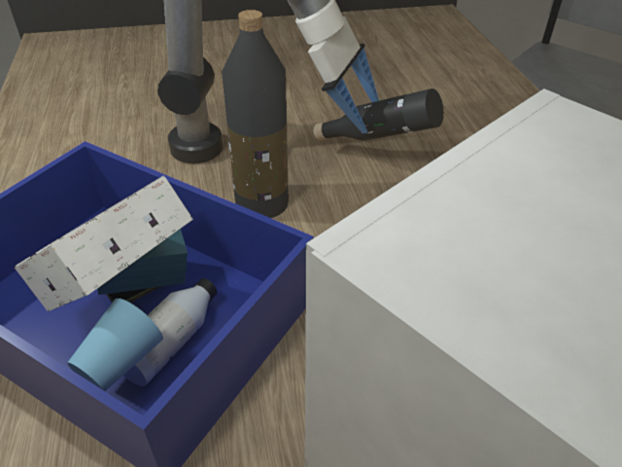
range to the cup at pixel [115, 344] = 58.3 centimetres
the bottle at pixel [257, 120] to the box at pixel [104, 245] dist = 28.7 centimetres
the box at pixel [104, 245] distance to camera = 59.6 centimetres
the bottle at pixel [257, 120] distance to camera = 77.8 centimetres
the spot at pixel [181, 431] camera distance = 57.4 centimetres
the spot at pixel [601, 164] vs the spot at pixel [298, 159] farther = the spot at pixel [298, 159]
the spot at pixel [82, 322] z distance from camera = 74.2 centimetres
